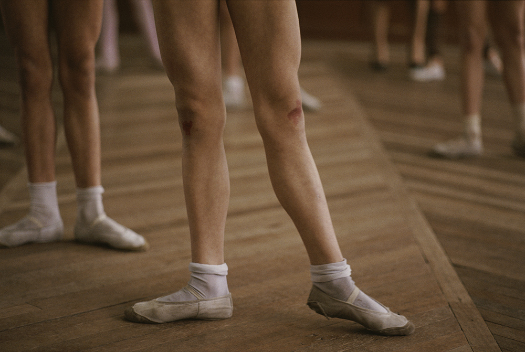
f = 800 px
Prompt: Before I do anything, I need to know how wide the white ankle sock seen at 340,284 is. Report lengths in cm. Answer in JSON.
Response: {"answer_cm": 6.8}

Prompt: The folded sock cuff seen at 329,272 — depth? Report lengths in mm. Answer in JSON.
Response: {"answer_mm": 1528}

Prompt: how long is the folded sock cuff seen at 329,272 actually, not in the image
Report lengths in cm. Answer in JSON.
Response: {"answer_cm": 7.5}

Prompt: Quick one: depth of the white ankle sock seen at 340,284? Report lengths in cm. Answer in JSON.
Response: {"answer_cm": 153.4}

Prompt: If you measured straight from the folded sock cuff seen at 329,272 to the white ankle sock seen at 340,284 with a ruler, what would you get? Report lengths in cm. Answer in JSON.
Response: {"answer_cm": 3.4}

